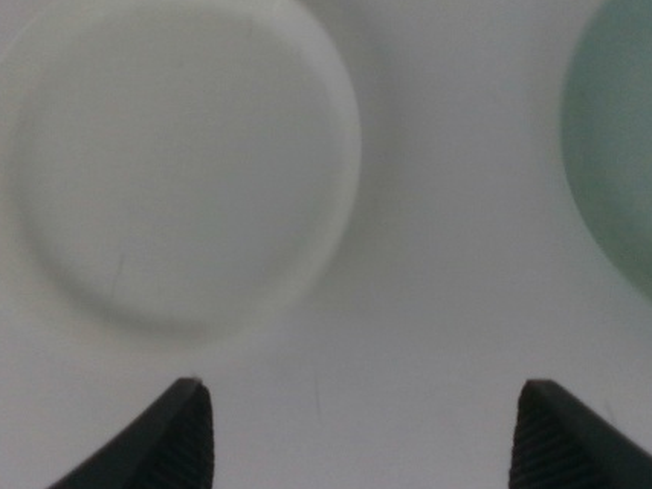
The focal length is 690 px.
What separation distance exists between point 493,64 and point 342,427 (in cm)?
17.7

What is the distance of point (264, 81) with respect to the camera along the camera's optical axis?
0.33 metres

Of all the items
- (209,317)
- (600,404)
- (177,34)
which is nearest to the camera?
(600,404)

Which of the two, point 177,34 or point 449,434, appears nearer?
point 449,434

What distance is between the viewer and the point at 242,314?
0.31 meters

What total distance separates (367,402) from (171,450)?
0.21 metres

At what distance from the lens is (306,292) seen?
0.31 m

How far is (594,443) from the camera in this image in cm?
9.2

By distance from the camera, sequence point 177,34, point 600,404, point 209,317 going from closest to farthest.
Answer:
point 600,404 < point 209,317 < point 177,34

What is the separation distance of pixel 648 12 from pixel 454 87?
9.4cm

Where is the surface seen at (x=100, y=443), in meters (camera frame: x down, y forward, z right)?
(0.088, 0.305, -0.100)

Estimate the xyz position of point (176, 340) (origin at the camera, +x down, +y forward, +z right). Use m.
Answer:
(0.043, 0.311, -0.068)

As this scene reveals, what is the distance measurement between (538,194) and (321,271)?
10.2cm

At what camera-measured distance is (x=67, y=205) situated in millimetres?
330

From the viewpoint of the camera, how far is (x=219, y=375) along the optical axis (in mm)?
308

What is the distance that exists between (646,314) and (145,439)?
0.26 metres

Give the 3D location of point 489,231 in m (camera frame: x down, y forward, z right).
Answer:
(-0.006, 0.306, 0.072)

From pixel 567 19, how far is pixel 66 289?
0.26 m

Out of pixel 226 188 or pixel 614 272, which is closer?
pixel 614 272

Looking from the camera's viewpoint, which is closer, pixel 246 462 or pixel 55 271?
pixel 246 462

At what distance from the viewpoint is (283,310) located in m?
0.31

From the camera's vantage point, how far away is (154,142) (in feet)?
1.09

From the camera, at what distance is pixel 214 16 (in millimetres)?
341
